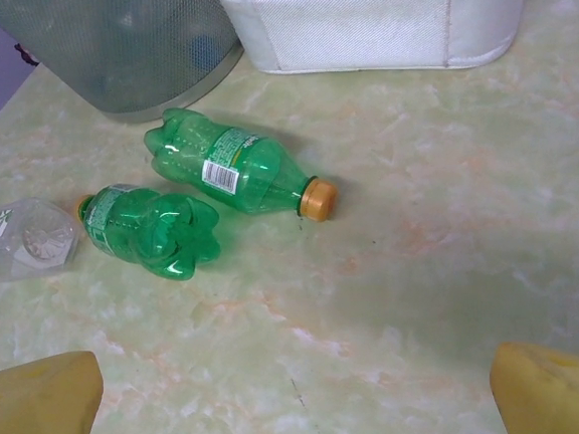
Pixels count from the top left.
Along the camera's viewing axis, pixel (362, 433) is 0.230 meters out.
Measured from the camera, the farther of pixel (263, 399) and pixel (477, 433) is pixel (263, 399).
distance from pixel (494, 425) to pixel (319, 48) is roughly 0.307 meters
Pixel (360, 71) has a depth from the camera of 0.362 meters.
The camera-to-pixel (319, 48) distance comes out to 0.346 meters.
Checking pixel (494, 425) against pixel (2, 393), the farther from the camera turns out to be pixel (494, 425).
